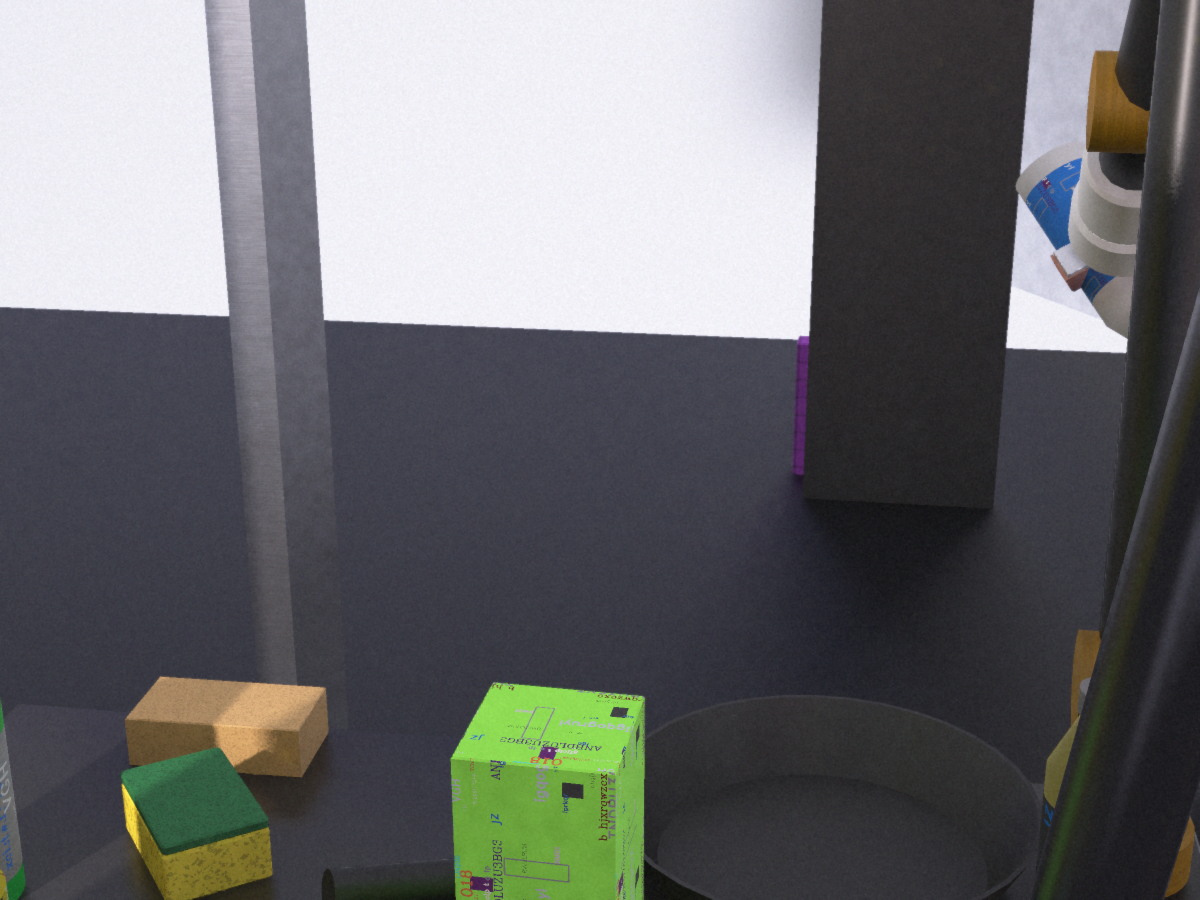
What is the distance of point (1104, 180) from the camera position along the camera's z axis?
3.522ft

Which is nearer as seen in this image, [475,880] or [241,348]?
[475,880]

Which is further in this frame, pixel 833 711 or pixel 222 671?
pixel 222 671

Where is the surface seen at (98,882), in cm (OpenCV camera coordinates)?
(-28.1, 24.3, 95.2)

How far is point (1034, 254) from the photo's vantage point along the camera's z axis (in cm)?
583.8

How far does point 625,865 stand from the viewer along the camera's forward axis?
71.8 centimetres

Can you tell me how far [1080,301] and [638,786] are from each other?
519.0 centimetres

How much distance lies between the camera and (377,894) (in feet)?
2.73

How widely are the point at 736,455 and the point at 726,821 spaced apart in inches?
132.03

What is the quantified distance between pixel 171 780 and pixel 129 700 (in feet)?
7.31

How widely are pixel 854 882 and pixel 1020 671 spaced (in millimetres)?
2361

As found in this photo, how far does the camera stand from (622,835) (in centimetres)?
70.5

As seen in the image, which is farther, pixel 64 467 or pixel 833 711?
pixel 64 467

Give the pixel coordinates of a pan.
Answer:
(803, 810)

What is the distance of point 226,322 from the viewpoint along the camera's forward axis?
5558mm

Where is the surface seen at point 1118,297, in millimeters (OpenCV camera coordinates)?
(364, -107, 1192)

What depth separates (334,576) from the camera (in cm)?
230.2

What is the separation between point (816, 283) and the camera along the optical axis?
3864mm
